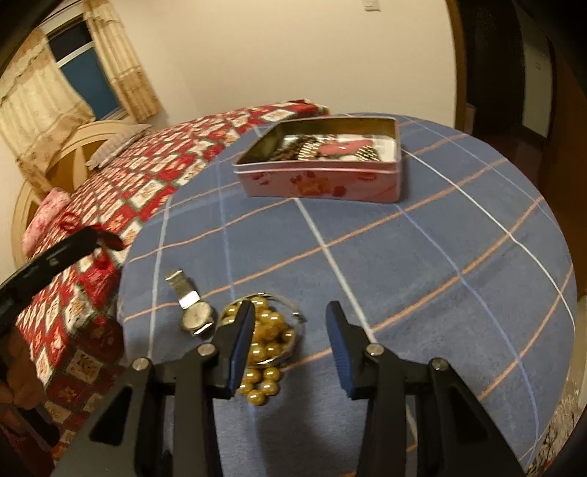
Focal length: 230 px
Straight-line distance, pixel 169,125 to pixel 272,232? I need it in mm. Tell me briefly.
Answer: About 2438 mm, straight-line.
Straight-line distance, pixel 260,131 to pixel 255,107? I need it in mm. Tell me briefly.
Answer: About 340 mm, straight-line.
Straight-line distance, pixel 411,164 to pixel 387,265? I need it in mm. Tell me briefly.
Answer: About 171 mm, straight-line.
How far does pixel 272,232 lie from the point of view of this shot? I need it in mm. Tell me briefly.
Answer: Somewhere near 234 mm.
